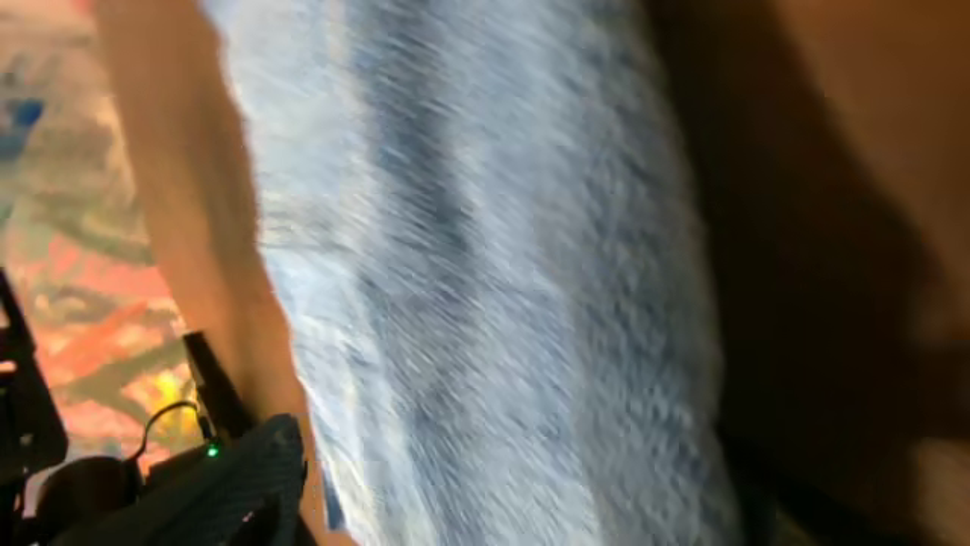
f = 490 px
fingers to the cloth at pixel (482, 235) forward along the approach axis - 4 cm
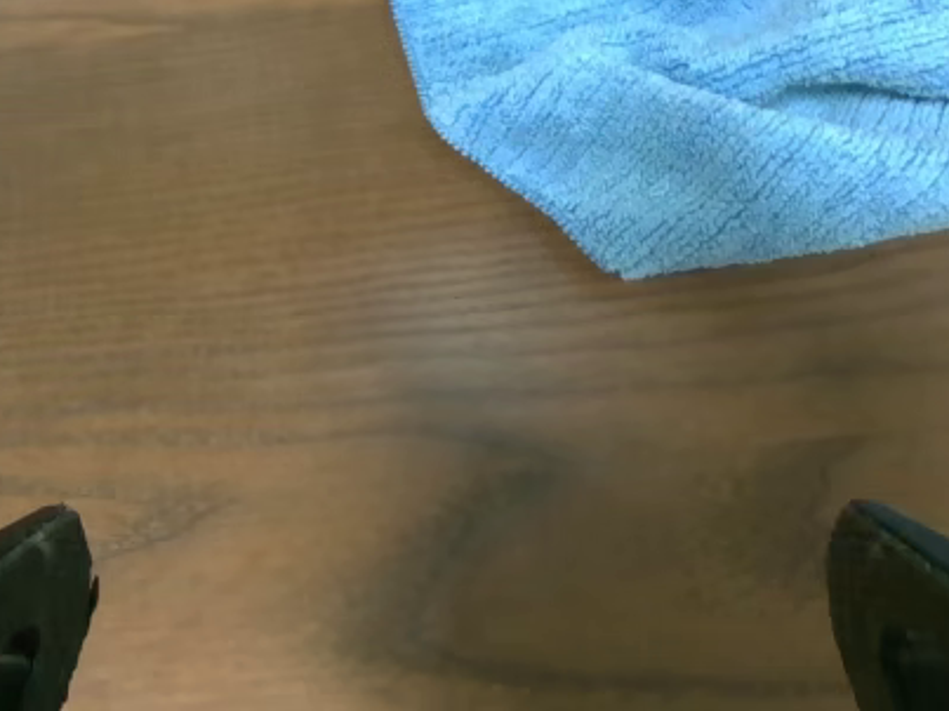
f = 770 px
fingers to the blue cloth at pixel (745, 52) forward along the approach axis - 15 cm
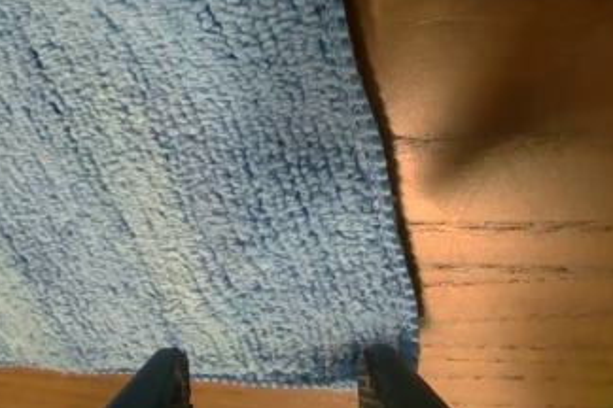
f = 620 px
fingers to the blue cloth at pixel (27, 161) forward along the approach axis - 5 cm
